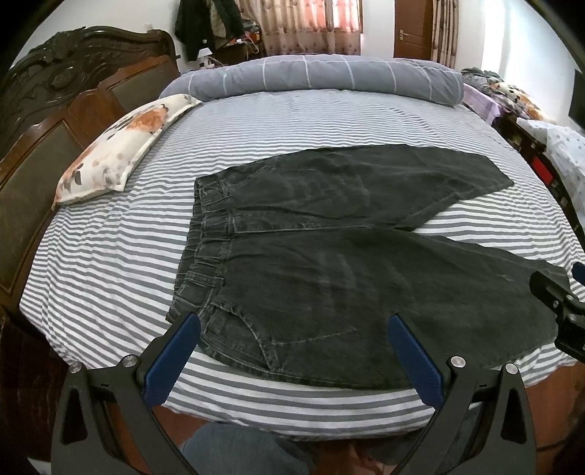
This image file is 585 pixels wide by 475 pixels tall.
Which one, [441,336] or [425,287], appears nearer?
[441,336]

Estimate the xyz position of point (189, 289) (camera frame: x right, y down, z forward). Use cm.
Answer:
(-14.5, 5.9, 28.6)

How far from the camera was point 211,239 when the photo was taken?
333 millimetres

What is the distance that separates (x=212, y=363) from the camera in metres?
0.24

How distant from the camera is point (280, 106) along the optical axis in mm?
676

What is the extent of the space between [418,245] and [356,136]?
34.9 centimetres

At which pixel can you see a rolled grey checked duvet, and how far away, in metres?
(322, 77), 0.769 metres

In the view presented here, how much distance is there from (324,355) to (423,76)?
3.868 feet

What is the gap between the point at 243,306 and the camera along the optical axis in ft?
0.89

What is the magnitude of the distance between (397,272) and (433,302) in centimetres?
6.8

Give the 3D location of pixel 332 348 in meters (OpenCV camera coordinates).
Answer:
(0.045, 0.117, 0.239)

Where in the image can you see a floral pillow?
[121, 146]

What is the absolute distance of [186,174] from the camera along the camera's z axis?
1.498 ft

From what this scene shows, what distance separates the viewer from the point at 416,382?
7.2 cm

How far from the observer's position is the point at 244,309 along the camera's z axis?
269 millimetres

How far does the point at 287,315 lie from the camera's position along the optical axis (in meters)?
0.26

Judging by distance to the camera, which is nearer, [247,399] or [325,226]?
[247,399]

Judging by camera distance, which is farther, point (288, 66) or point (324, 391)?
point (288, 66)

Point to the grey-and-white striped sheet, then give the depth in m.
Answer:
[121, 256], 0.329 m

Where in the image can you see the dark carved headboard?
[55, 110]

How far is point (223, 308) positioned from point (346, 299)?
0.510 ft
